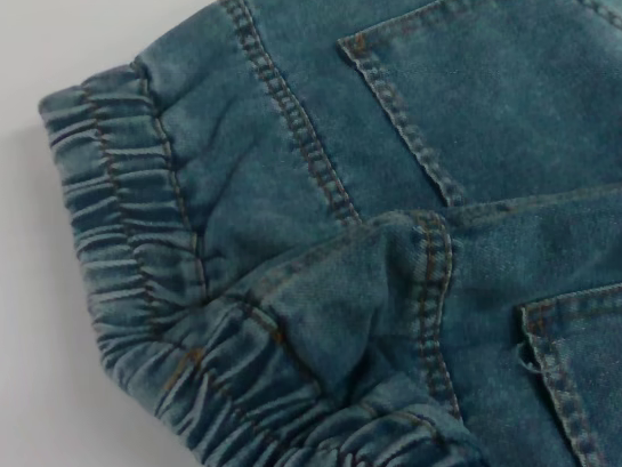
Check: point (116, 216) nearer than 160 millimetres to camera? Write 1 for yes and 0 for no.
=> 0
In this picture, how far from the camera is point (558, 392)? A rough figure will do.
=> roughly 280 millimetres
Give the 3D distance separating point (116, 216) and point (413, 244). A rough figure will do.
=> roughly 124 millimetres
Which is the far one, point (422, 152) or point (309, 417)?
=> point (422, 152)
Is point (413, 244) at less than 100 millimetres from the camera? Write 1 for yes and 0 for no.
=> 0
